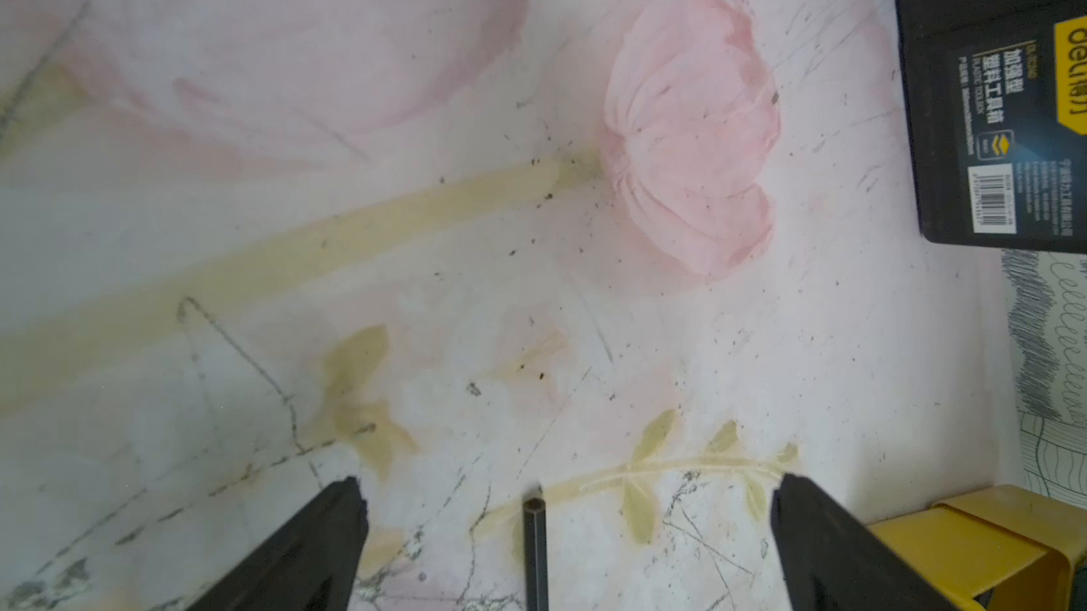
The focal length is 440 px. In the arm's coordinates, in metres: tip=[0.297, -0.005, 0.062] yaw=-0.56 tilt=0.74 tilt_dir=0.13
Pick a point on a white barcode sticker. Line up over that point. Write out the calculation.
White barcode sticker: pixel (992, 200)
Spot straight below the gripper: (483, 434)
Gap right in the image ≈ 0.305 m
Gap up in the image ≈ 0.078 m
Image right, in the arm's axes = (cos(yaw), sin(yaw)) = (cos(-0.56), sin(-0.56)) = (0.847, -0.531)
Image up, in the arm's axes = (-sin(yaw), cos(yaw)) = (0.531, 0.847)
Move = gap right × image right + gap up × image up = 0.305 × (0.847, -0.531) + 0.078 × (0.531, 0.847) = (0.300, -0.096) m
New position = tip + move = (0.297, -0.005) + (0.300, -0.096) = (0.597, -0.101) m
Length of the move = √(0.300² + (-0.096)²) = 0.315 m
Lined up already (within 0.02 m)? 0.315 ≥ 0.02, so no
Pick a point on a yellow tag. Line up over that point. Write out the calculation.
Yellow tag: pixel (1080, 35)
Spot straight below the gripper: (483, 434)
Gap right in the image ≈ 0.267 m
Gap up in the image ≈ 0.146 m
Image right, in the arm's axes = (cos(yaw), sin(yaw)) = (cos(-0.56), sin(-0.56)) = (0.847, -0.531)
Image up, in the arm's axes = (-sin(yaw), cos(yaw)) = (0.531, 0.847)
Move = gap right × image right + gap up × image up = 0.267 × (0.847, -0.531) + 0.146 × (0.531, 0.847) = (0.304, -0.018) m
New position = tip + move = (0.297, -0.005) + (0.304, -0.018) = (0.601, -0.023) m
Length of the move = √(0.304² + (-0.018)²) = 0.305 m
Lined up already (within 0.02 m)? 0.305 ≥ 0.02, so no
